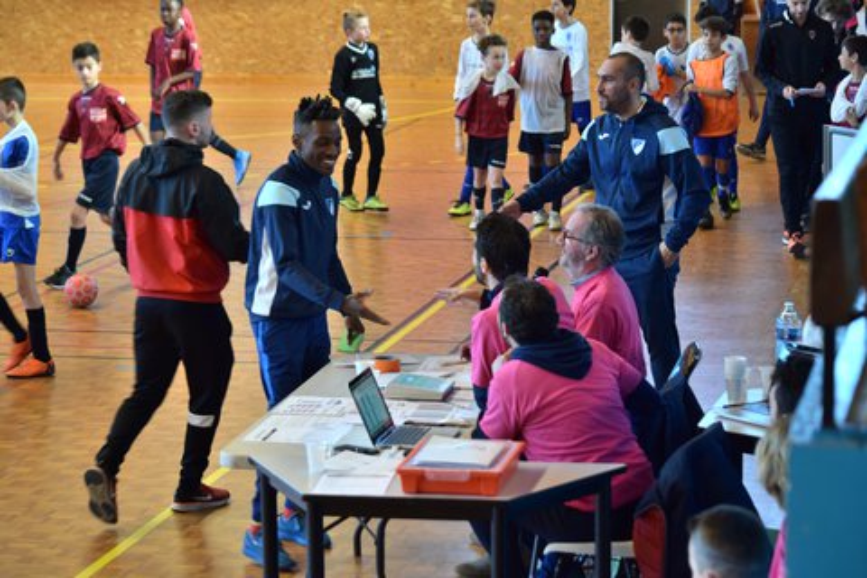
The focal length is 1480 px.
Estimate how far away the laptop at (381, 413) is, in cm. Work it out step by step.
Opposite edges: (348, 382), (412, 447)
Real size ≈ 33.2 cm
Apparent size = √((412 − 348)² + (447 − 382)²) = 91 px
Depth = focal length × real size / apparent size = 1480 × 33.2 / 91 = 540.0 cm
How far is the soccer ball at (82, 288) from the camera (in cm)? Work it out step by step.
Opposite edges: (62, 291), (98, 291)
Real size ≈ 26.9 cm
Apparent size = 98 − 62 = 36 px
Depth = focal length × real size / apparent size = 1480 × 26.9 / 36 = 1105.9 cm
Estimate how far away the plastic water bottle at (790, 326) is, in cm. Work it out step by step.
Opposite edges: (786, 300), (786, 356)
Real size ≈ 23.9 cm
Apparent size = 356 − 300 = 56 px
Depth = focal length × real size / apparent size = 1480 × 23.9 / 56 = 631.6 cm
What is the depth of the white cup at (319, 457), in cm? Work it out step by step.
Opposite edges: (316, 442), (316, 478)
Real size ≈ 12.0 cm
Apparent size = 478 − 442 = 36 px
Depth = focal length × real size / apparent size = 1480 × 12.0 / 36 = 493.3 cm
